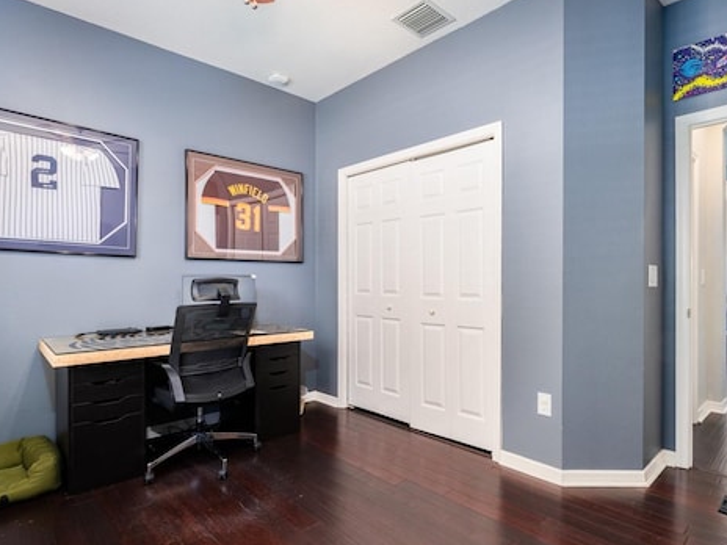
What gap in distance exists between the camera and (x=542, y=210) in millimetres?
2403

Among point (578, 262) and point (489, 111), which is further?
point (489, 111)

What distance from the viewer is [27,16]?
9.12 feet

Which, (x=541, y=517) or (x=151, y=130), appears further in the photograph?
(x=151, y=130)

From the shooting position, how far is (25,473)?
7.88 ft

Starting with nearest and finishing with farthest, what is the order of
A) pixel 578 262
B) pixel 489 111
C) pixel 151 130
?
pixel 578 262
pixel 489 111
pixel 151 130

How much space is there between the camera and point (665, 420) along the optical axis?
2.43 m

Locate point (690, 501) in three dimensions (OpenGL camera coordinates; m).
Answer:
(1.68, -1.18, -1.99)

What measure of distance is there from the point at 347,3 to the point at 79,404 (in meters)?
2.79

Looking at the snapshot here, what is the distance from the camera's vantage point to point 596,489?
2.17 m

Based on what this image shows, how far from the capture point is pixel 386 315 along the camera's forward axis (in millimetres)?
3461

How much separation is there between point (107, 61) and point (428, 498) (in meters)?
3.45

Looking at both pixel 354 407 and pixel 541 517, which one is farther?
pixel 354 407

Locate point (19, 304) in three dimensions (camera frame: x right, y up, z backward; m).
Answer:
(-2.05, -0.20, -2.68)

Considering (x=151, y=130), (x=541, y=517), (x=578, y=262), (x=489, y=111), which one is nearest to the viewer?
(x=541, y=517)

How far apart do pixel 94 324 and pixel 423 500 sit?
2.39 m

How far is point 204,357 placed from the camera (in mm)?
2623

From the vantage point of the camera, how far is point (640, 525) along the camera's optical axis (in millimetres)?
1808

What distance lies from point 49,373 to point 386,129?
2871 mm

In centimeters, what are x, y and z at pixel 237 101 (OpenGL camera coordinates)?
(-102, 141, -362)

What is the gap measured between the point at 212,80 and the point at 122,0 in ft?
2.60

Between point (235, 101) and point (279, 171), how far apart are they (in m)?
0.64

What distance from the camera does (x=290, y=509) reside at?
2.10 meters
